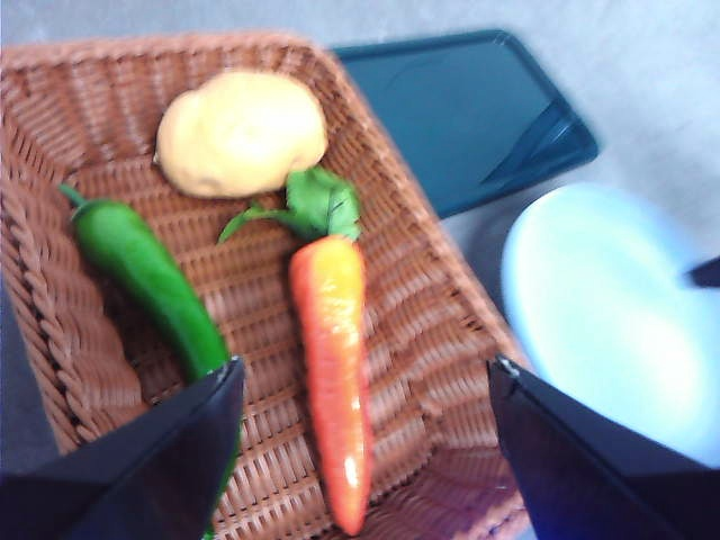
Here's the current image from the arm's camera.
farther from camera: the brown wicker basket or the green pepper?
the brown wicker basket
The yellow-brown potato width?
3.6 in
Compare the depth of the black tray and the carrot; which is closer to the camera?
the carrot
